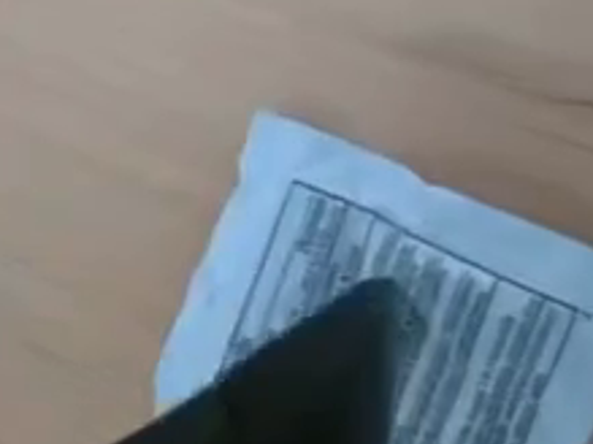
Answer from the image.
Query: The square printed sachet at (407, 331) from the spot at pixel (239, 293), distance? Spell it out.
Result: two centimetres
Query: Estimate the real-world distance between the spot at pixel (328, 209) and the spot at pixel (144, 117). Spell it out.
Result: three centimetres
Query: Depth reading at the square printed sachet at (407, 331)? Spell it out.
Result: eleven centimetres
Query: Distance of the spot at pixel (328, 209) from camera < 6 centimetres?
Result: no
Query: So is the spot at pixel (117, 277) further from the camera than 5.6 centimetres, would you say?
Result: yes
